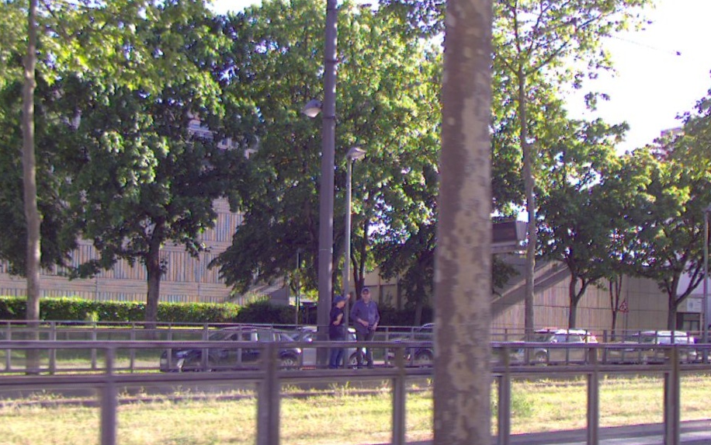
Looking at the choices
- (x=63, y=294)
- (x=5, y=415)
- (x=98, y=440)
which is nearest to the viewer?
(x=98, y=440)

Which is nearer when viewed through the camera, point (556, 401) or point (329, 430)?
point (329, 430)

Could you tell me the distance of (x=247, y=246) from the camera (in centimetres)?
4114

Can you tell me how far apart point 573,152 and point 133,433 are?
3390 cm

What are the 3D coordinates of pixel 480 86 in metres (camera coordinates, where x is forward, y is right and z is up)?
(3.15, 0.49, 0.51)

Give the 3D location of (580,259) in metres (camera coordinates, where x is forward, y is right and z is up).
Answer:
(44.92, 13.09, -2.10)

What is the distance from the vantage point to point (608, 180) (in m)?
39.1

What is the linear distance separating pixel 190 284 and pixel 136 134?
28021mm

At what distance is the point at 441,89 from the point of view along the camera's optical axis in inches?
129

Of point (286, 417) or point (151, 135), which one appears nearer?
point (286, 417)

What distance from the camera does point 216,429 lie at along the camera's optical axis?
8.72m

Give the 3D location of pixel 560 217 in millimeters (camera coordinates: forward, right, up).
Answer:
(37679, 9925, 207)

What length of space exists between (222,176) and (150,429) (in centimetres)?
2046

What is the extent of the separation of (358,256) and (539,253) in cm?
1114

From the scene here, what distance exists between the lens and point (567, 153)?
39.0 metres

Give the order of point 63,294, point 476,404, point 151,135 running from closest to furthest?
1. point 476,404
2. point 151,135
3. point 63,294

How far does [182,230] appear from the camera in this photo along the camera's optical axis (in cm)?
3415

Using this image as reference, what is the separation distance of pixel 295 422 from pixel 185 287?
143ft

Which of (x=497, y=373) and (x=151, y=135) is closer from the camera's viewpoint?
(x=497, y=373)

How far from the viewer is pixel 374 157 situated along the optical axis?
36024mm

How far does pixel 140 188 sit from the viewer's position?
2539cm

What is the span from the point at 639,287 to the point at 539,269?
11.1 metres

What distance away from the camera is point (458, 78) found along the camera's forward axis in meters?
3.27
